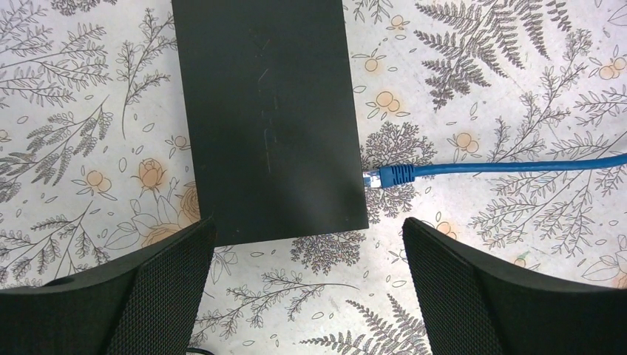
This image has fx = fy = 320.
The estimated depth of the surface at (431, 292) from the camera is 11.4 cm.
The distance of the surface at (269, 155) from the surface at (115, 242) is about 12.7 cm.
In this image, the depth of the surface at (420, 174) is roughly 20.0 cm.
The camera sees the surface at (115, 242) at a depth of 21.5 cm.
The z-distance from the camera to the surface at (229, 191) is 18.8 cm.
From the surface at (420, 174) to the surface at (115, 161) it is 20.2 cm.
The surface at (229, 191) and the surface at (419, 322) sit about 15.6 cm from each other.
